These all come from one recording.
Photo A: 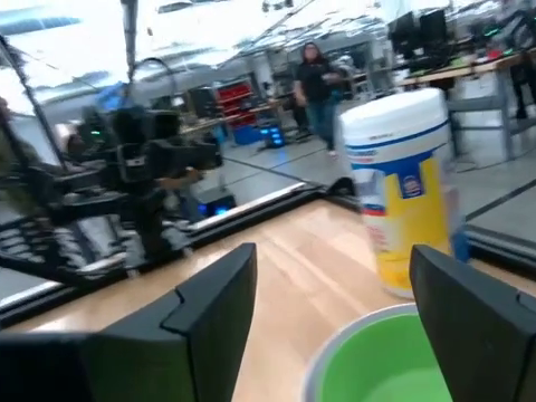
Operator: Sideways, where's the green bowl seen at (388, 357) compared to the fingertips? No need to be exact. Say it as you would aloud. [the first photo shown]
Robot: Six centimetres to the right.
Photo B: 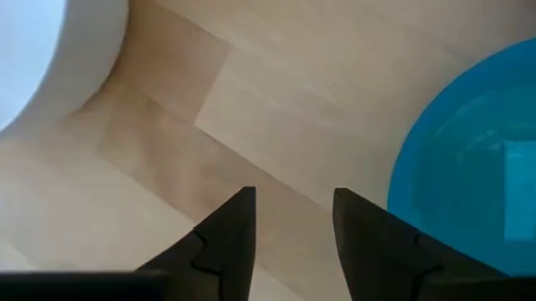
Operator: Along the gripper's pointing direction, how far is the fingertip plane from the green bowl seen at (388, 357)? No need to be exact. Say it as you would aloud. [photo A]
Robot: Fourteen centimetres.
